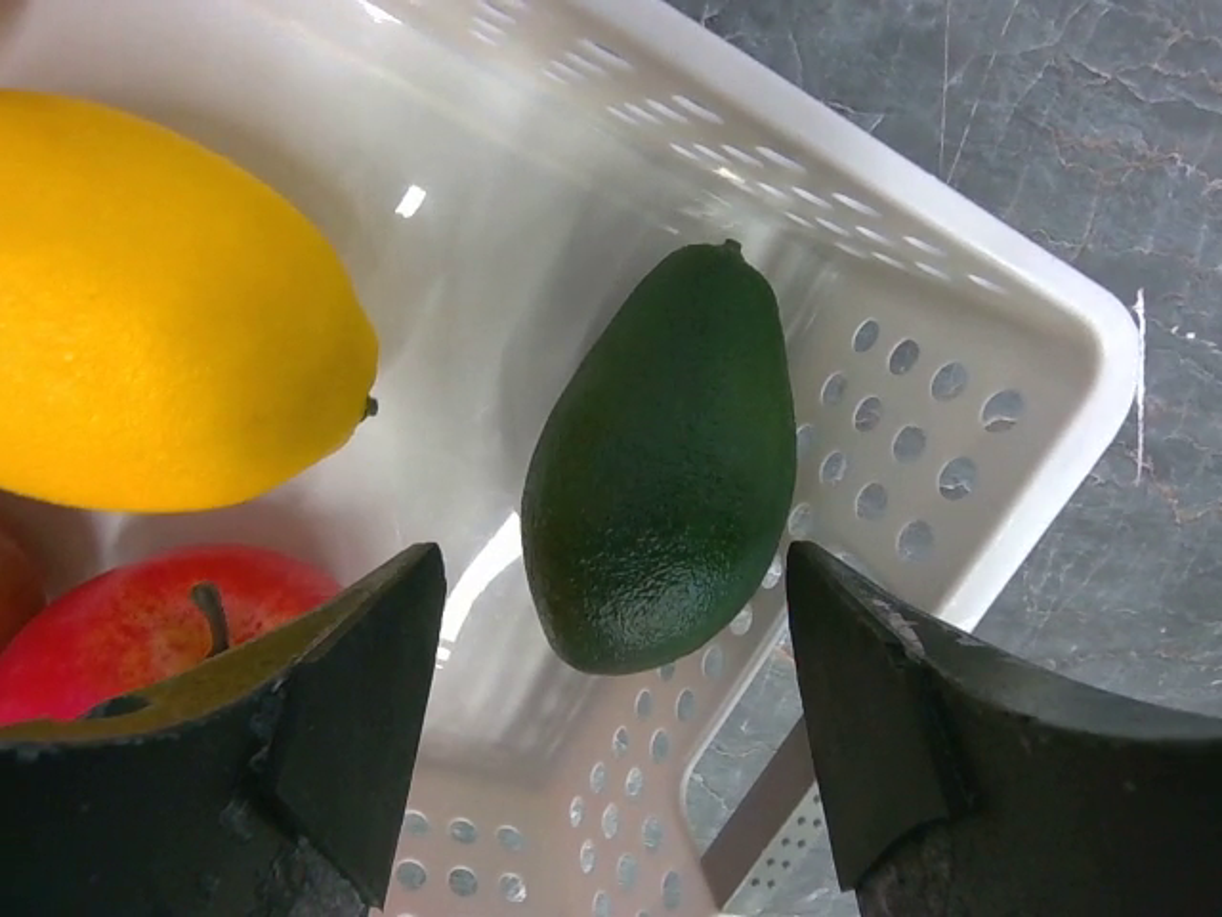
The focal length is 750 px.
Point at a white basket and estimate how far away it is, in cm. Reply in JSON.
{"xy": [993, 325], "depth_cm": 14.0}
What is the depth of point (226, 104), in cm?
15.0
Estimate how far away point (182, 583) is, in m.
0.154
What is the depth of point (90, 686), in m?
0.133
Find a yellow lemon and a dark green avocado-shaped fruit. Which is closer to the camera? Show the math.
Yellow lemon: at (163, 316), depth ≈ 11.1 cm
Dark green avocado-shaped fruit: at (659, 469), depth ≈ 14.5 cm
Depths: 11.1 < 14.5
Answer: yellow lemon
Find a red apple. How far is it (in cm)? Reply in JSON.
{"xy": [134, 631], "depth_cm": 14.1}
